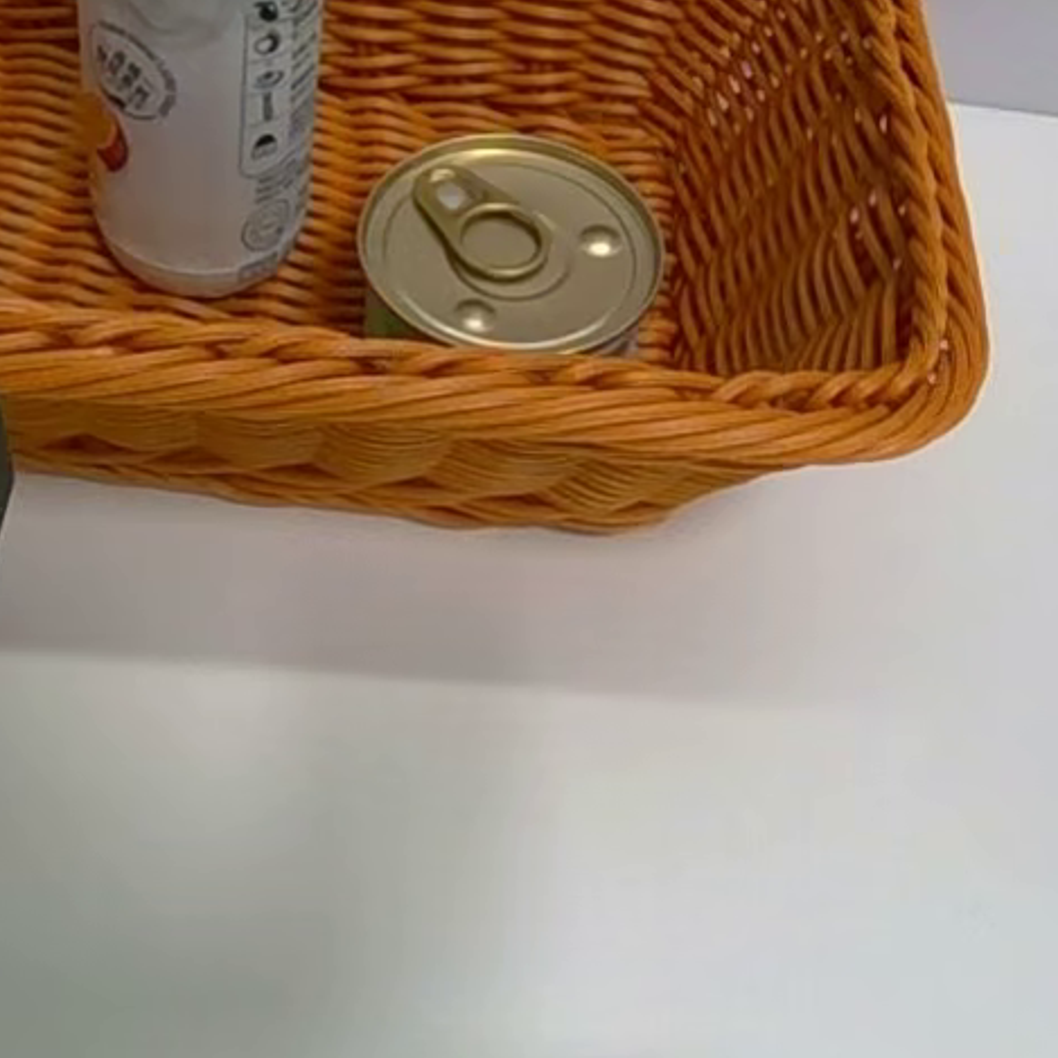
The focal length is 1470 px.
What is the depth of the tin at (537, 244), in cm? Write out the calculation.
Physical size ~ 6.6 cm
Edge pixels: (362, 229), (661, 256)
Apparent size = sqrt((661 - 362)**2 + (256 - 229)**2) = 300 px
Distance = focal length * physical size / apparent size = 1470 * 6.6 / 300 = 32.3 cm
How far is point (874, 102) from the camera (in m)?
0.313
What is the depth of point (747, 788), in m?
0.320
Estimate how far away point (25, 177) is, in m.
0.368
